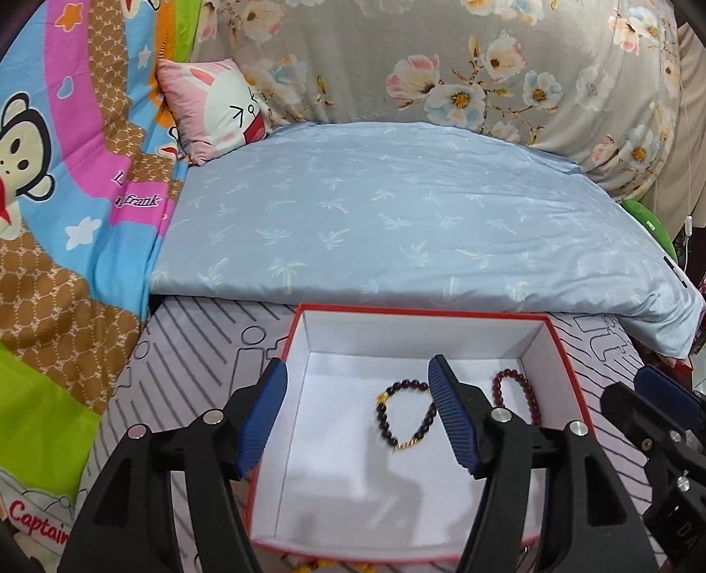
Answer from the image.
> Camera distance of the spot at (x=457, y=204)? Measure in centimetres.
Somewhere near 44.7 cm.
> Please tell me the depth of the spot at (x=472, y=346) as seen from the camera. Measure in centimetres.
Roughly 24.6 cm from the viewpoint.
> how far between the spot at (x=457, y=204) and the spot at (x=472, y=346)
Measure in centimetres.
approx 28.9 cm
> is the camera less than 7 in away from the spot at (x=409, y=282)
no
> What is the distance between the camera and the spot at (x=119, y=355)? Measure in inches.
The spot at (x=119, y=355) sits about 9.5 in away.
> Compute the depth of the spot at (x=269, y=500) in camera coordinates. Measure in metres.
About 0.137 m from the camera.
